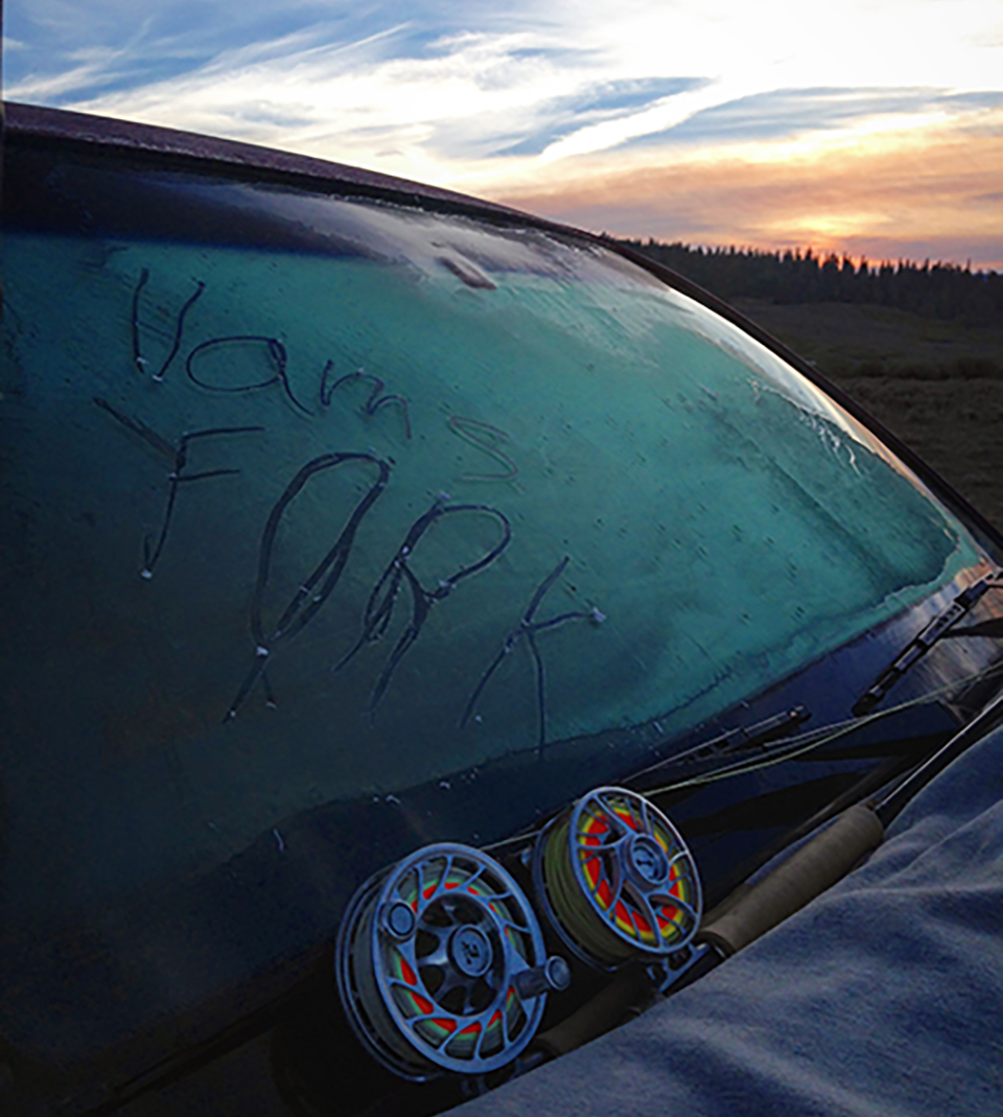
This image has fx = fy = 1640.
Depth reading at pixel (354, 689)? 79.2 cm.
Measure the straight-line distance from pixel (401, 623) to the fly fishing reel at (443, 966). 18.2 cm.
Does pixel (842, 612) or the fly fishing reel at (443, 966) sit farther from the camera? Pixel (842, 612).
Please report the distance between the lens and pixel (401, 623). 82.4 cm.
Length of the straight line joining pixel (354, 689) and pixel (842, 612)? 36.6 cm.
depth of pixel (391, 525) 85.2 cm.
